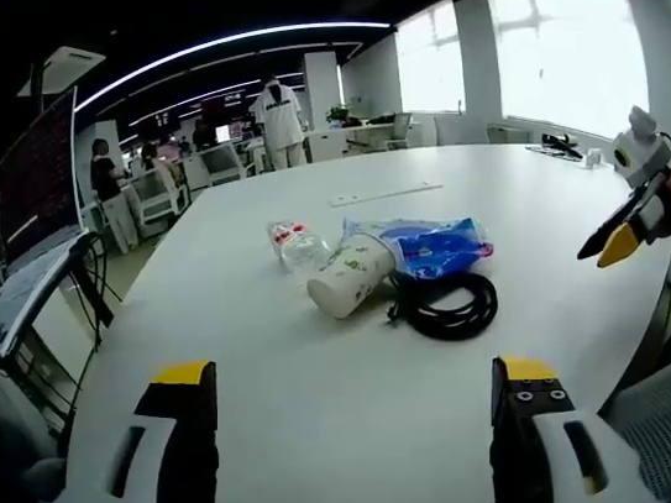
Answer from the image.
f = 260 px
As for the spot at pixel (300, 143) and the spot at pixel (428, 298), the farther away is the spot at pixel (300, 143).
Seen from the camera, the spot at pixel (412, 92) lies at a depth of 381 cm.
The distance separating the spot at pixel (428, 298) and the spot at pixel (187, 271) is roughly 40 cm.
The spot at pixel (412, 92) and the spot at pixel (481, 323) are 475 cm apart.
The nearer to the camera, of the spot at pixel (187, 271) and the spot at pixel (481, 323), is the spot at pixel (481, 323).
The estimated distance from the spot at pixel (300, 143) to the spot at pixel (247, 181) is 193 cm.
